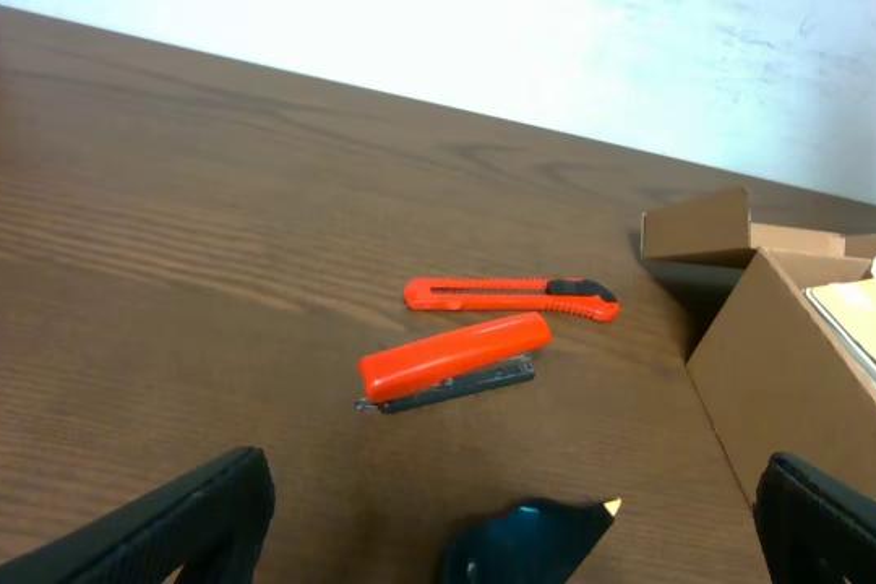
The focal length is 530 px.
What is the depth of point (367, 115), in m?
0.52
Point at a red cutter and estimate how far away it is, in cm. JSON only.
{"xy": [575, 297], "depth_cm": 36.3}
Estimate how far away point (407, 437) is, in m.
0.27
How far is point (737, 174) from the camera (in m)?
0.62
